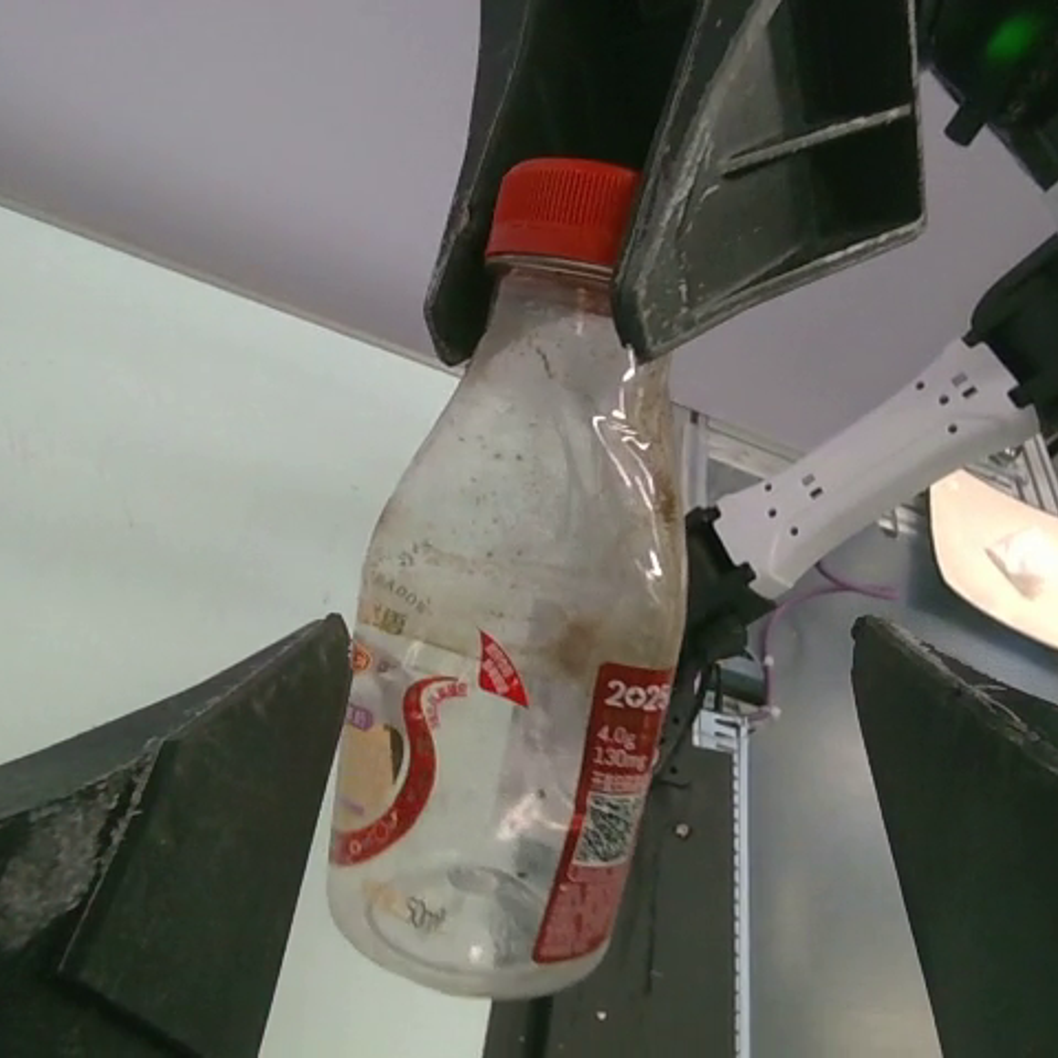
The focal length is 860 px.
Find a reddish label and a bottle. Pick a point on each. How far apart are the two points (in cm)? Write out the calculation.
Reddish label: pixel (627, 710), depth ≈ 15.4 cm
Bottle: pixel (523, 585), depth ≈ 15.5 cm
Gap in the image plane ≈ 2.9 cm
Depth gap = 15.5 - 15.4 = 0.1 cm
Total distance = √(gap in the image plane² + depth gap²) = √(2.9² + 0.1²) = 2.9 cm
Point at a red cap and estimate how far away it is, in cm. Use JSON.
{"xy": [563, 208], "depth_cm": 15.1}
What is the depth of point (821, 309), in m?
0.779
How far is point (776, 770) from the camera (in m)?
0.651
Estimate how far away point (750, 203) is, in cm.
16.3
